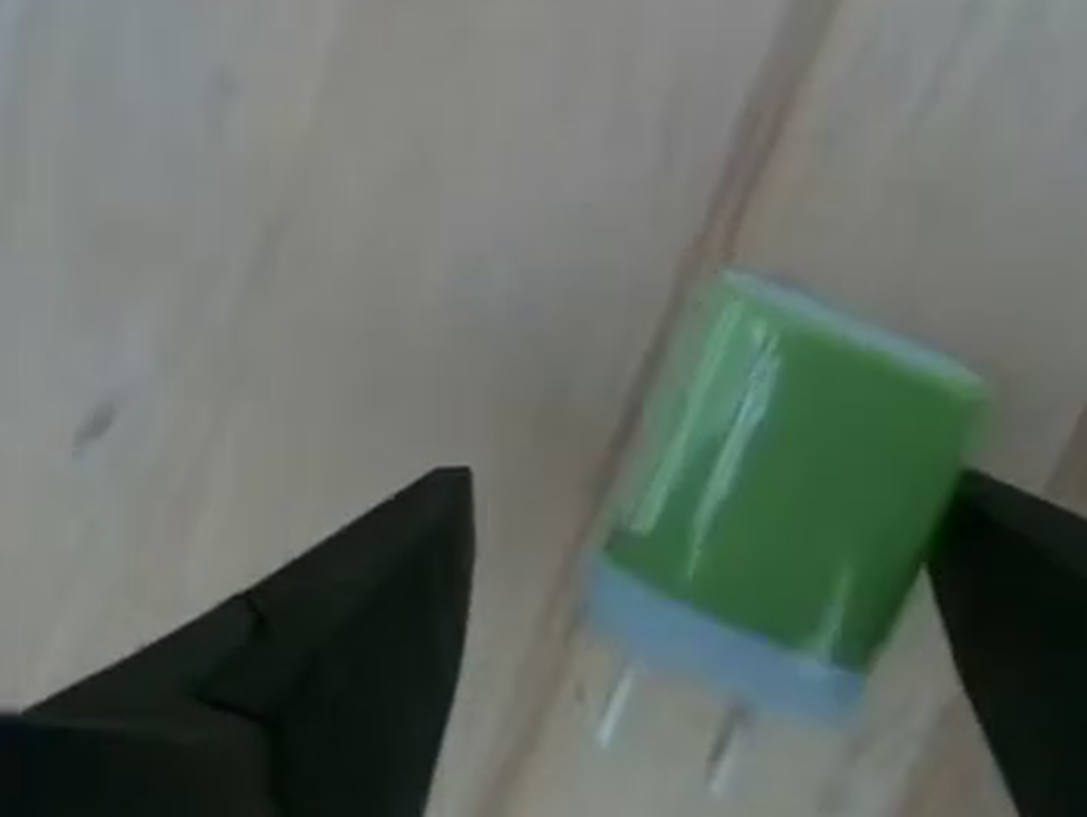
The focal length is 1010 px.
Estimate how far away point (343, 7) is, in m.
0.117
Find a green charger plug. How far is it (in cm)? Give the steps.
Location: (790, 517)
Edge pixels: (707, 681), (852, 318)
Apparent size = √((852 - 707)² + (681 - 318)²) = 391 px
Physical size ≈ 3.6 cm
Distance = focal length × physical size / apparent size = 1010 × 3.6 / 391 = 9.3 cm
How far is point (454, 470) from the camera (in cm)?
10.4
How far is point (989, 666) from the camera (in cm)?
9.2
